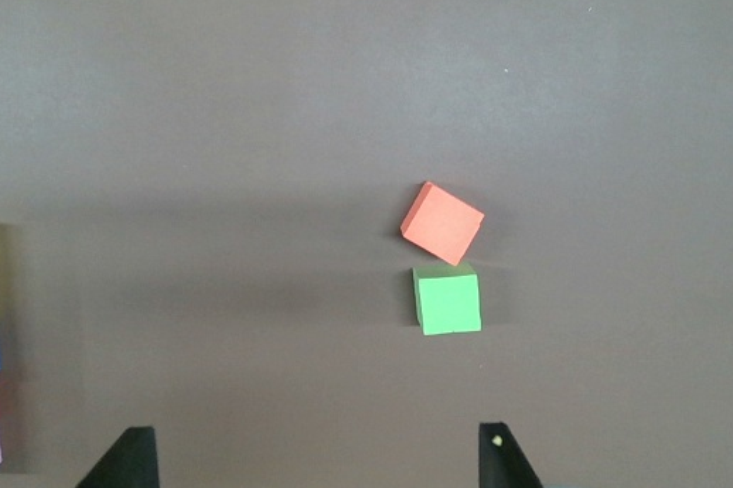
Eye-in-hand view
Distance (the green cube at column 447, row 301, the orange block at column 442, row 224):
3.1 inches
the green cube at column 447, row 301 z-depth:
21.6 inches
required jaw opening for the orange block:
2.6 inches
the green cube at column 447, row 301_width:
2.4 inches
